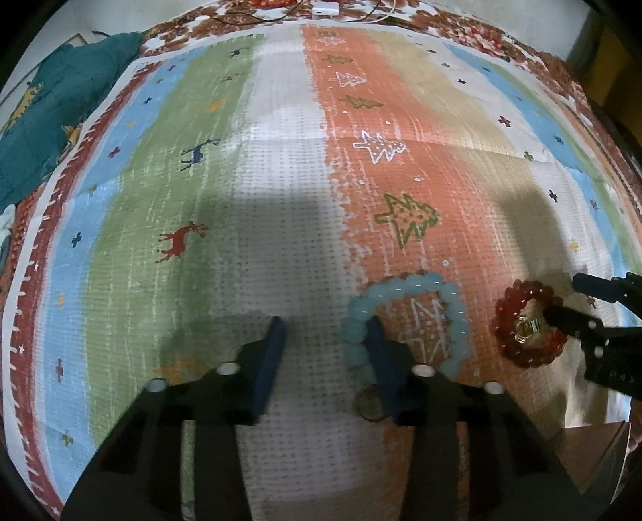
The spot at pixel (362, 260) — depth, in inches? 5.3in
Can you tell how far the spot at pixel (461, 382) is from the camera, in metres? 0.108m
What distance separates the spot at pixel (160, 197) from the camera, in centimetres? 14.8cm
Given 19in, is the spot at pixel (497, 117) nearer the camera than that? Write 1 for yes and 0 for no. 1
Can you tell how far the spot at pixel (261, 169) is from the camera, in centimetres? 15.7cm
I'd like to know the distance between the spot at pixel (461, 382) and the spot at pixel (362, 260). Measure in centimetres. 8.9cm
